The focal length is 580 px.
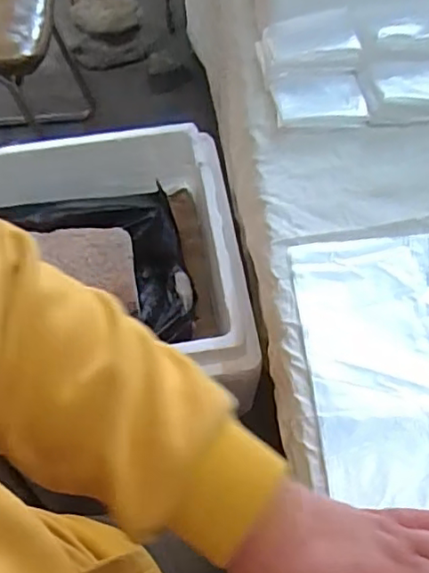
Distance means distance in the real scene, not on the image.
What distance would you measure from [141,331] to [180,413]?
5.7cm

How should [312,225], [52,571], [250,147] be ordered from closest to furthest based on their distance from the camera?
1. [52,571]
2. [312,225]
3. [250,147]

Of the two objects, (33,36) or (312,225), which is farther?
(33,36)

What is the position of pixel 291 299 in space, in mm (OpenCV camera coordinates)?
(62, 16, 473)

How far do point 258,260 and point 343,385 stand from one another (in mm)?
152

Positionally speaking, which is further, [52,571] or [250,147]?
[250,147]

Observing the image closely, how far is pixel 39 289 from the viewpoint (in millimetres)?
315

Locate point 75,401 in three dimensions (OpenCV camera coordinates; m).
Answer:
(-0.072, 0.063, 0.300)

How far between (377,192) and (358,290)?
0.11 meters

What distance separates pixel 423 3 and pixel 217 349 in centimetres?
42.1

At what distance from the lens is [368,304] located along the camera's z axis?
46.6 cm

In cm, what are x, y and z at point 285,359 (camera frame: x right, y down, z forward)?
(5.5, 6.0, 44.4)

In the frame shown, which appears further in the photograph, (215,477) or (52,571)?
(215,477)

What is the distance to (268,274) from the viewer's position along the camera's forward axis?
1.652 ft

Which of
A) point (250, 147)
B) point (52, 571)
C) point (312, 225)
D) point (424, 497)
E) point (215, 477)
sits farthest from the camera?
point (250, 147)

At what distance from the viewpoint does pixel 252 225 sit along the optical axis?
0.56m

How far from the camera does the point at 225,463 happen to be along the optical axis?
0.973 feet

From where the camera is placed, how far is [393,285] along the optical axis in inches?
18.81

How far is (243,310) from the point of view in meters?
0.56

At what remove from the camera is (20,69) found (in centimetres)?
106.7

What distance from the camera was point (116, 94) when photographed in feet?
5.46

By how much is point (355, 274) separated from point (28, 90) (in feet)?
4.16

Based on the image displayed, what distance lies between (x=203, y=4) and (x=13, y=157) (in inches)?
35.94
